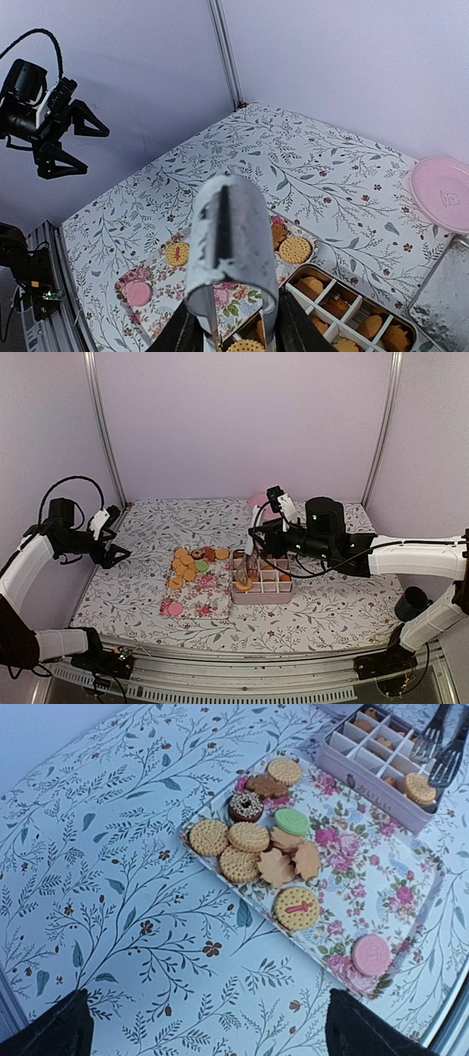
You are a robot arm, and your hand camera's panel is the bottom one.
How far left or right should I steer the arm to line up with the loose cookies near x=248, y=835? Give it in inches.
1.7 in right
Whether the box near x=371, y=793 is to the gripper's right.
Yes
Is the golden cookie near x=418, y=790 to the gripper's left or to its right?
Right
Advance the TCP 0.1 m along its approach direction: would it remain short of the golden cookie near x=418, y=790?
Yes
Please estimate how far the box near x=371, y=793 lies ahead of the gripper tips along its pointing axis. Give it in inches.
Roughly 10.8 in
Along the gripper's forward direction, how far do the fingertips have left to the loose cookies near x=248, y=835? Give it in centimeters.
Roughly 23.8 cm
